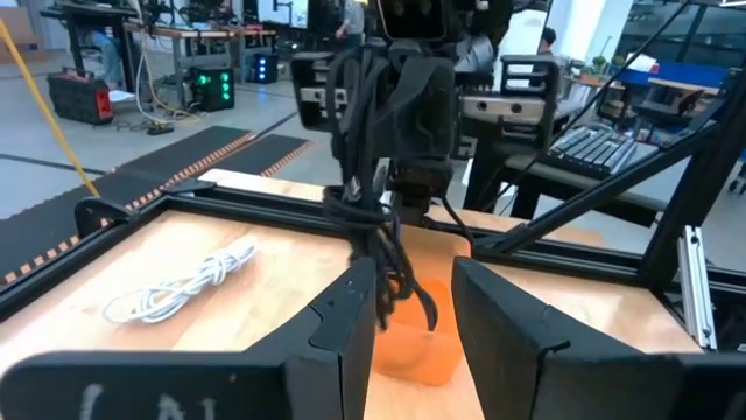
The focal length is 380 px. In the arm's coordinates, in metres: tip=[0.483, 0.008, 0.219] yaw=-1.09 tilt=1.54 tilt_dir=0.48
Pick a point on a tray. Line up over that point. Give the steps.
Tray: pixel (426, 349)
Spot straight below the gripper: below the picture
Gap right in the picture ≈ 0.051 m
Gap up in the picture ≈ 0.158 m
Picture right, in the arm's axes = (cos(yaw), sin(yaw)) = (cos(-1.09), sin(-1.09)) = (0.462, -0.887)
Picture up, in the arm's axes = (-sin(yaw), cos(yaw)) = (0.887, 0.462)
Move = gap right × picture right + gap up × picture up = 0.051 × (0.462, -0.887) + 0.158 × (0.887, 0.462) = (0.164, 0.028) m
New position = tip + move = (0.483, 0.008) + (0.164, 0.028) = (0.647, 0.036) m
Distance to move = √(0.164² + 0.028²) = 0.166 m
Already lined up (within 0.02 m)? 0.166 ≥ 0.02, so no
